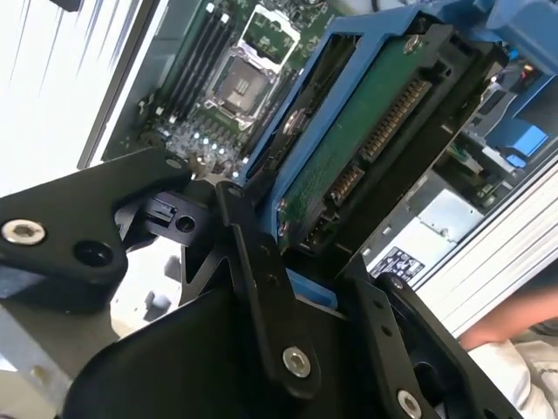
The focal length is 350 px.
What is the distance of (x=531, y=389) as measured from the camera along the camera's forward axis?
77.7 centimetres

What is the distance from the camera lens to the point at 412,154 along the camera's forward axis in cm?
10.1

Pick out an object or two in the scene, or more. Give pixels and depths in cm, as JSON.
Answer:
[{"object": "disk", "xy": [366, 148], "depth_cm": 10.5}]

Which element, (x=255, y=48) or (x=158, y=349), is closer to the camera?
(x=158, y=349)

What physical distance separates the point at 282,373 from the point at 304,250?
5.6 centimetres

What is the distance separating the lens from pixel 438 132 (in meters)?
0.10

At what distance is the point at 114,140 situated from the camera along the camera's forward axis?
1.291ft

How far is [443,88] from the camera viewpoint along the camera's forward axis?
9.4 cm

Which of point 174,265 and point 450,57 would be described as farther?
point 174,265

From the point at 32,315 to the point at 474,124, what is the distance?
428 mm

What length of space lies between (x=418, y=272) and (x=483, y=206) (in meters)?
0.11

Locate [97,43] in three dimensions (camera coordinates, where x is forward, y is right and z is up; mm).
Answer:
(487, -257, 234)

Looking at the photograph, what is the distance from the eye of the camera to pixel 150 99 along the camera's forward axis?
0.47 metres

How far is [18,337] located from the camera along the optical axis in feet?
0.20

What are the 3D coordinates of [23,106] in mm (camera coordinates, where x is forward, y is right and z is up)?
(530, -395, 158)

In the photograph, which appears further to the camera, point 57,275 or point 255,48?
point 255,48

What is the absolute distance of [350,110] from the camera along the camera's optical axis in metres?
0.12

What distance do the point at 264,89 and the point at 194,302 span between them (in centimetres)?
44.3
